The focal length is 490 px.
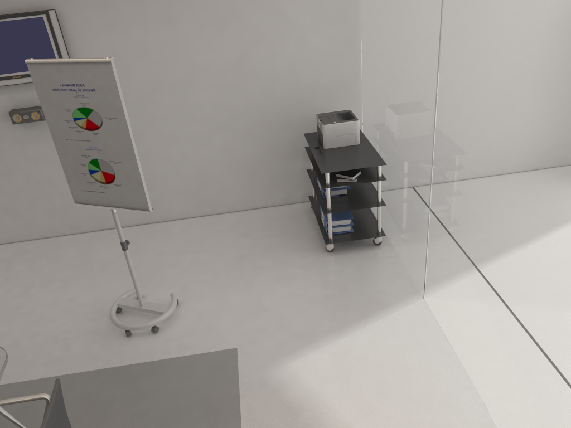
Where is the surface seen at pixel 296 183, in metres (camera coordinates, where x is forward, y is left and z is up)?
(5.43, -0.12, 0.33)

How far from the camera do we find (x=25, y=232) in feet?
17.4

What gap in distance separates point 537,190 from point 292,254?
9.02 feet

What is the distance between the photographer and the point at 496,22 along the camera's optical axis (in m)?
2.32

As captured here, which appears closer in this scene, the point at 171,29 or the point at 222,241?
the point at 171,29

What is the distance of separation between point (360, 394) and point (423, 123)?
188cm

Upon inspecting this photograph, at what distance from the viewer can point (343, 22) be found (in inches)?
184

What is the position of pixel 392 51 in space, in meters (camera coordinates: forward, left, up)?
(3.87, -0.84, 1.27)

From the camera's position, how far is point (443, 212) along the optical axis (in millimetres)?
3303

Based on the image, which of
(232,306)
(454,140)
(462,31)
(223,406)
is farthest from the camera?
(232,306)

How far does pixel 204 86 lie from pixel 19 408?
10.2ft

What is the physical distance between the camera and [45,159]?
4.95 metres

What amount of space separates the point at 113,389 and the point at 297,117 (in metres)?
3.04

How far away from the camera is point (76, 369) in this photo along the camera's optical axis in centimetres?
364

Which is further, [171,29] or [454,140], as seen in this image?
[171,29]

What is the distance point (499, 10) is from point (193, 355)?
115 inches

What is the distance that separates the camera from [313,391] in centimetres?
327

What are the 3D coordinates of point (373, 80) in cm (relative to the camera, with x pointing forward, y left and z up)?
(453, -80, 122)

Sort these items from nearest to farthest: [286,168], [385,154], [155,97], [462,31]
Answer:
[462,31]
[385,154]
[155,97]
[286,168]

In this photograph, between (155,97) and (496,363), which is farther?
(155,97)

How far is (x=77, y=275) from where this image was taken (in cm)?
470

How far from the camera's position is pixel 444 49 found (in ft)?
9.59

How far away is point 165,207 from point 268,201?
112 cm
